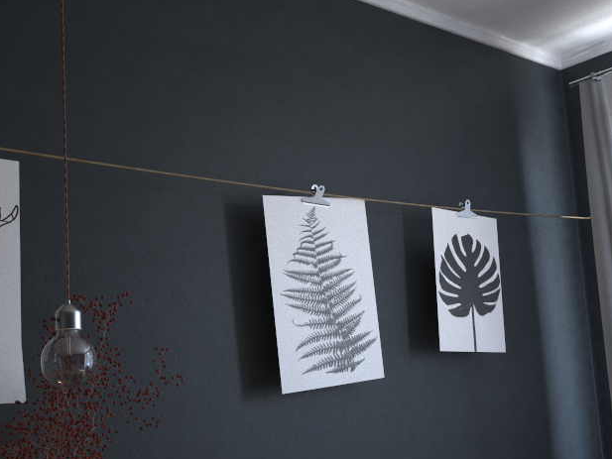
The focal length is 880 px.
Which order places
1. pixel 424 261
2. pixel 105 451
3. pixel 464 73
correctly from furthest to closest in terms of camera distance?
pixel 464 73, pixel 424 261, pixel 105 451

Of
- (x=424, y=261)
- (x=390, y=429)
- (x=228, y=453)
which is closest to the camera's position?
(x=228, y=453)

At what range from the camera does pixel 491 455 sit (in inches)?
140

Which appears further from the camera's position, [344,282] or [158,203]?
[344,282]

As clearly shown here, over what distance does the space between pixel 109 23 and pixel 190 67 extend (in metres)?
0.30

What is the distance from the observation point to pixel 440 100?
3.78 meters

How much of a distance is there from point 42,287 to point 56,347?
737mm

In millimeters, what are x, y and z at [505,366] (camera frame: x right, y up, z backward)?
(859, -590, -3722)

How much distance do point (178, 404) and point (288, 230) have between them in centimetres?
69

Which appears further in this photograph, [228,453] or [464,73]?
[464,73]

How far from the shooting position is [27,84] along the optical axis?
2.60 meters

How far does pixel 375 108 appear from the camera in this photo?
3509mm

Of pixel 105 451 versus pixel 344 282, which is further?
pixel 344 282

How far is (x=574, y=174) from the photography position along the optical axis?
4312 millimetres

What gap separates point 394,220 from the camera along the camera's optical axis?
3.46 m

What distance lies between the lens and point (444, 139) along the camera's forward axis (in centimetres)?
375

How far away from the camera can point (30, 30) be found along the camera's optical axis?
264 cm

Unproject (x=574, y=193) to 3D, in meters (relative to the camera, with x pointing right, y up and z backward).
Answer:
(1.34, 0.18, -4.31)

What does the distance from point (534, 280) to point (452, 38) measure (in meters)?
1.15

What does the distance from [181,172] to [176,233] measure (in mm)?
202

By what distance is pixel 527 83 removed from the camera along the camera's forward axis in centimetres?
422

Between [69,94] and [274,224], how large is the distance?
753 mm

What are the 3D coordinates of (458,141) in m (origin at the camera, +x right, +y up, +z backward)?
(0.66, 0.38, -3.81)
